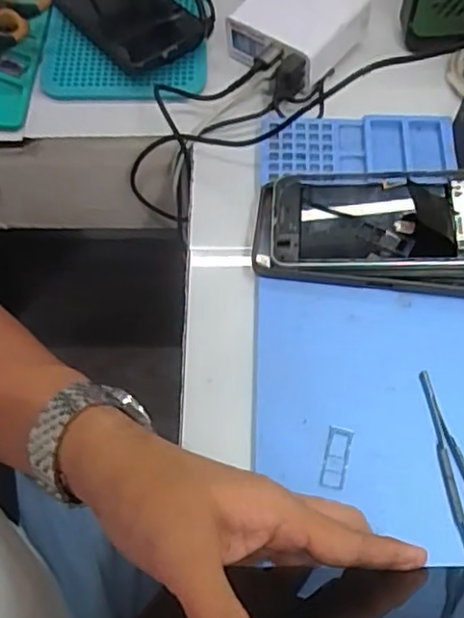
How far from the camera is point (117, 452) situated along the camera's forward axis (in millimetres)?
283

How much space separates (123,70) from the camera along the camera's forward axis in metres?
0.563

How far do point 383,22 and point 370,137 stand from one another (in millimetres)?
127

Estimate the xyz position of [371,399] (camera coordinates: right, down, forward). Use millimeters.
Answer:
(91, 61, 399)

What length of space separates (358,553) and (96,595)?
0.297 meters

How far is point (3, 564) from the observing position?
1.111ft

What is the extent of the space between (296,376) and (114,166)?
0.850ft

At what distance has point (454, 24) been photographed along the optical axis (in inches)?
21.94

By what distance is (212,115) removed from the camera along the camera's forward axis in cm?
55.0

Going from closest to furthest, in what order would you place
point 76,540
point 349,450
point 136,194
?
point 349,450 → point 76,540 → point 136,194

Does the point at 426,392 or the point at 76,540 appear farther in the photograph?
the point at 76,540

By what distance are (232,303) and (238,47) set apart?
1.539 feet

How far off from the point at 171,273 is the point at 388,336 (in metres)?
1.018

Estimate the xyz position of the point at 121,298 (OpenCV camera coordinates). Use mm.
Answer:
(-240, -13, 1385)

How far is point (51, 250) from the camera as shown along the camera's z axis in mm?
1429

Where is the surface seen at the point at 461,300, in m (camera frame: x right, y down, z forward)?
(0.160, -0.003, 0.433)

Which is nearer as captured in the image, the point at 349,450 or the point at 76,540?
the point at 349,450

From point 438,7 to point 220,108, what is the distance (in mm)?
197

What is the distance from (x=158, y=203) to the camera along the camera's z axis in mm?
585

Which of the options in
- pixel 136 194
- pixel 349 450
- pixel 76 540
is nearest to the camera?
pixel 349 450

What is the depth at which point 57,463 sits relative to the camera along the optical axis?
0.306 meters

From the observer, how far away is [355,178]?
1.550 ft
